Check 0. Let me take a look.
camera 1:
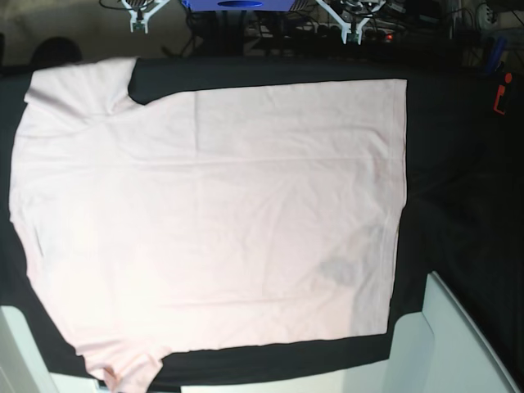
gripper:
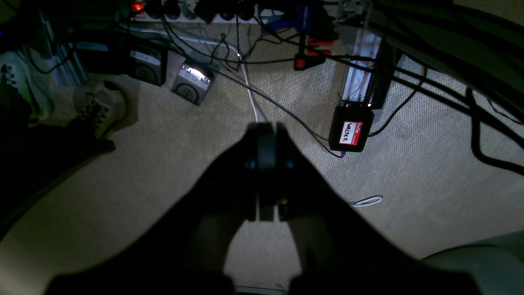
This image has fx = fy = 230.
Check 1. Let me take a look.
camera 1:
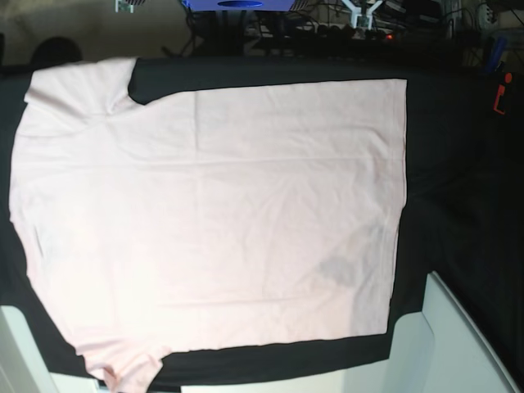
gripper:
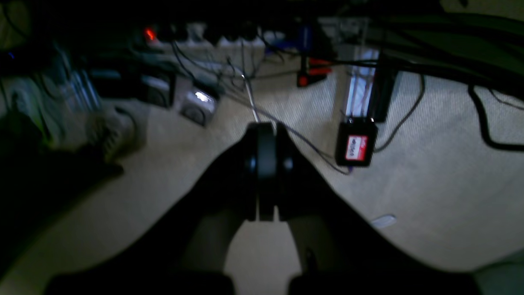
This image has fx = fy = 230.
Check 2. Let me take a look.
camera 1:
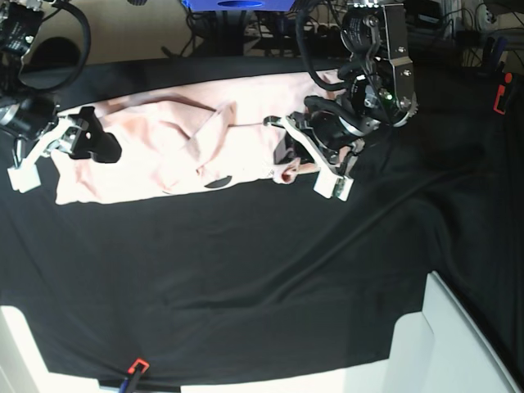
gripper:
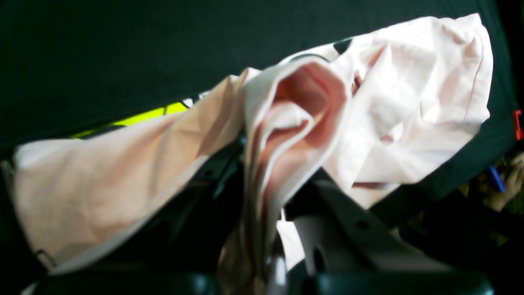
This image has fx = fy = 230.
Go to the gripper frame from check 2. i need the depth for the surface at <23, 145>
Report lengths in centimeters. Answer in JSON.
{"estimate_cm": 13.3}

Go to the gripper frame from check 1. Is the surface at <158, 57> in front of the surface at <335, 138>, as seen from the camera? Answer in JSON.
{"estimate": true}

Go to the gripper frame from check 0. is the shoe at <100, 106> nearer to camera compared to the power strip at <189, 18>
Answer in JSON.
{"estimate": false}

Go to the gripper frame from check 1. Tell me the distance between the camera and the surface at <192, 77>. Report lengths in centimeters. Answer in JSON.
{"estimate_cm": 66.7}

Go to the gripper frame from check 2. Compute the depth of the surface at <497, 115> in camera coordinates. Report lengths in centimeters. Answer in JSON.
{"estimate_cm": 36.1}

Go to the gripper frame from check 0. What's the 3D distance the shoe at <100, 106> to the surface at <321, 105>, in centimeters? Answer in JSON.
{"estimate_cm": 69.1}

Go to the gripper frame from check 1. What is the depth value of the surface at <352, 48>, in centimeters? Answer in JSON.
{"estimate_cm": 52.4}

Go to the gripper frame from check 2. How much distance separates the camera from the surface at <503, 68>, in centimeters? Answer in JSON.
{"estimate_cm": 36.5}

